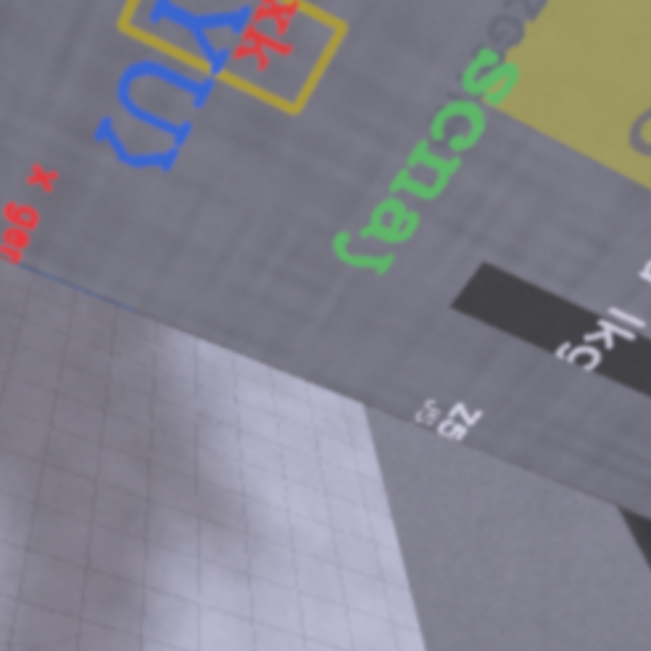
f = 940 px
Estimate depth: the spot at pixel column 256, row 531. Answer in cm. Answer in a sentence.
Measured from the camera, the spot at pixel column 256, row 531 is 72.5cm away.
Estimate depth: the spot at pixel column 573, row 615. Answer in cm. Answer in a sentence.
Measured from the camera, the spot at pixel column 573, row 615 is 149.4cm away.
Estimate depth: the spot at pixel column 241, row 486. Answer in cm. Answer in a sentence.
Measured from the camera, the spot at pixel column 241, row 486 is 75.8cm away.
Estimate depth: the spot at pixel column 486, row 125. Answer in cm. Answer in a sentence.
Measured from the camera, the spot at pixel column 486, row 125 is 19.3cm away.
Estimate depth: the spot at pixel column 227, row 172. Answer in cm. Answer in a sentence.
Measured from the camera, the spot at pixel column 227, row 172 is 19.2cm away.
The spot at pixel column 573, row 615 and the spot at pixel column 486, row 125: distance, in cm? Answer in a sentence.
Going straight from the spot at pixel column 573, row 615 to the spot at pixel column 486, row 125 covers 142.7cm.
